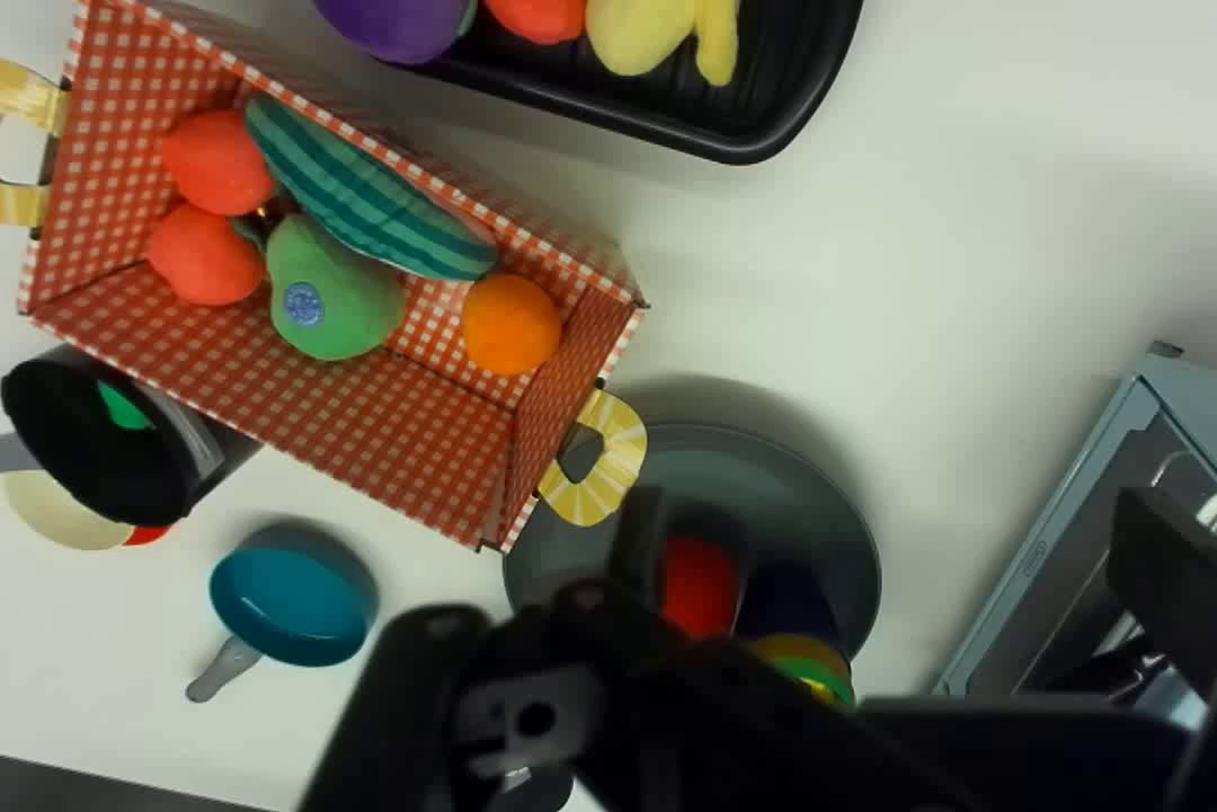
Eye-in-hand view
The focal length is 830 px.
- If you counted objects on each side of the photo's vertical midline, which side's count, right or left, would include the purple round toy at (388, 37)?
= left
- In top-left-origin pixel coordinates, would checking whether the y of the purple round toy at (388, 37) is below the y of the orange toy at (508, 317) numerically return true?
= yes
